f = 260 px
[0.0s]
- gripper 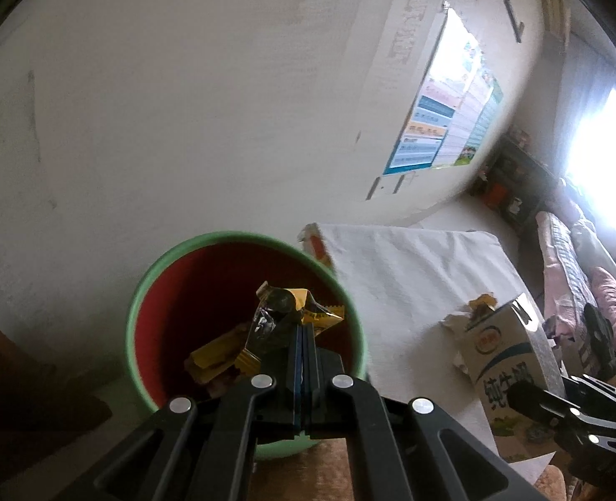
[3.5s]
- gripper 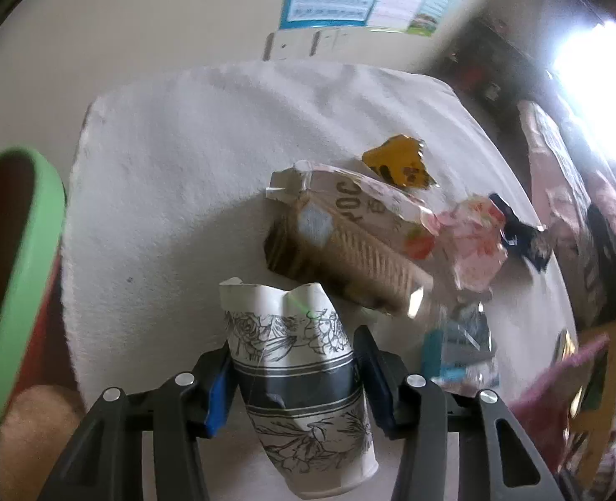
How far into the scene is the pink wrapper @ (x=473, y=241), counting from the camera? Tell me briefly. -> The pink wrapper @ (x=473, y=241) sits about 157 mm away.
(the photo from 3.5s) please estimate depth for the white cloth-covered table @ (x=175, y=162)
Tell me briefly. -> Close to 158 mm.
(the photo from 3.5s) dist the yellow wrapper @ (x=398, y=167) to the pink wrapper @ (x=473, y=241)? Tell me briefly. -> About 77 mm, straight-line.
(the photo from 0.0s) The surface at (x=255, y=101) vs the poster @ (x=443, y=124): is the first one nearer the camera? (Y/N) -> Y
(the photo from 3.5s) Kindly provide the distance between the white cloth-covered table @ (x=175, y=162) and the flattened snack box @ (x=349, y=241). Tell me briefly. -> My estimate is 135 mm.
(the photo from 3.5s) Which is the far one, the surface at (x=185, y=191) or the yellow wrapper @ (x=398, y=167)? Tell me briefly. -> It would be the yellow wrapper @ (x=398, y=167).
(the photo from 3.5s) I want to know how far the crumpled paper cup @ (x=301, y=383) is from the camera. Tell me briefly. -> I'd estimate 77 mm.
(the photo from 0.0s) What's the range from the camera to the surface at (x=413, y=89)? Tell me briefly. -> 536 mm from the camera.
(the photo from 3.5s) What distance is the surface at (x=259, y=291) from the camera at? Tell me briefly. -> Depth: 87 mm.
